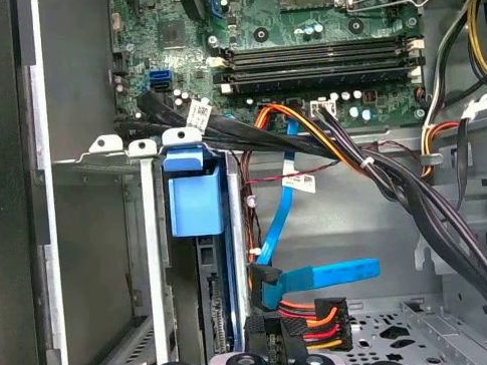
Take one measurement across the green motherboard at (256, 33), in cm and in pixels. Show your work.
True size ≈ 24.3 cm
Opposite edges: (111, 33), (419, 33)
Size in the image = 419 − 111 = 308 px
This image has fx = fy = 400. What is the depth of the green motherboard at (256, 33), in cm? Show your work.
Distance from the camera = focal length × true size ÷ size in the image = 400 × 24.3 ÷ 308 = 31.6 cm
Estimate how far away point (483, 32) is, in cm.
31.7
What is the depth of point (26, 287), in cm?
16.1
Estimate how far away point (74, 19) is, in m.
0.24
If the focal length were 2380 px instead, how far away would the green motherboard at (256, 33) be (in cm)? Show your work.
Distance from the camera = focal length × true size ÷ size in the image = 2380 × 24.3 ÷ 308 = 187.8 cm
